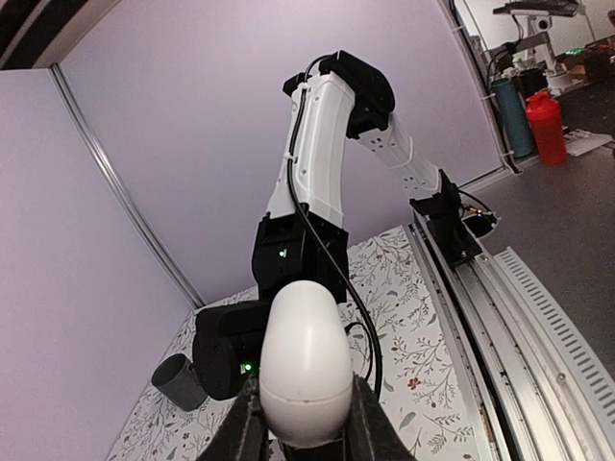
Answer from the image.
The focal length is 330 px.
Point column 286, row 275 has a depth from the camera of 0.27 m.
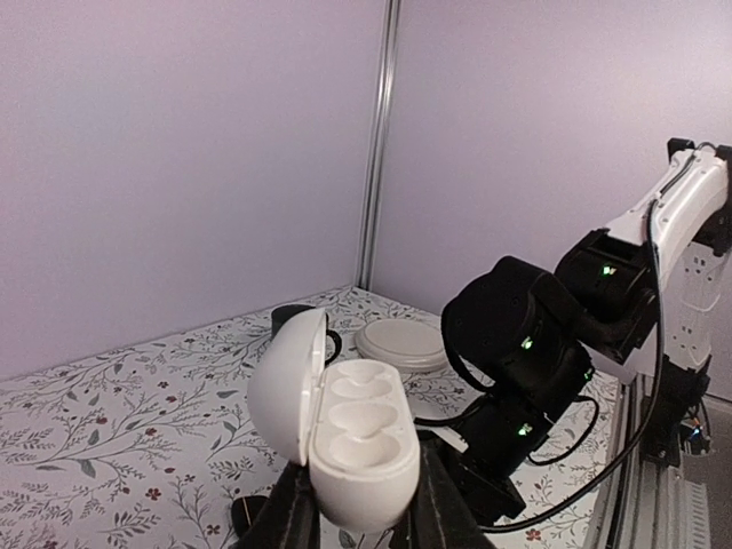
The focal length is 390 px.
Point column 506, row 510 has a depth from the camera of 0.21 m.
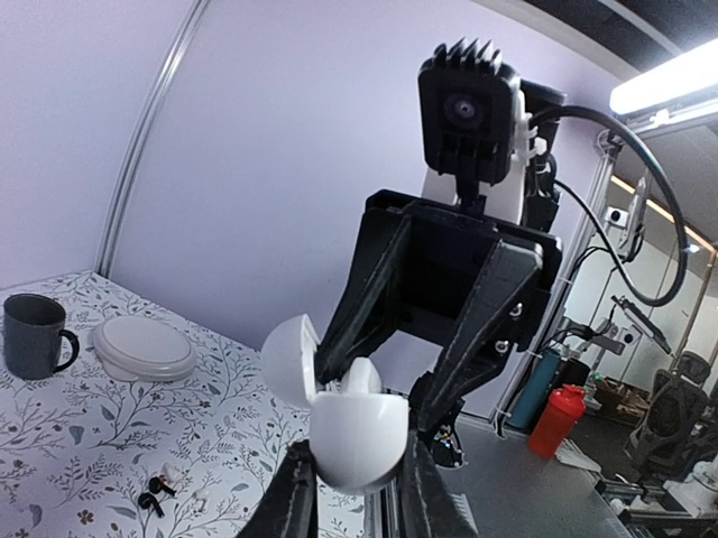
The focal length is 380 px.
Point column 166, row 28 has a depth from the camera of 0.68 m.
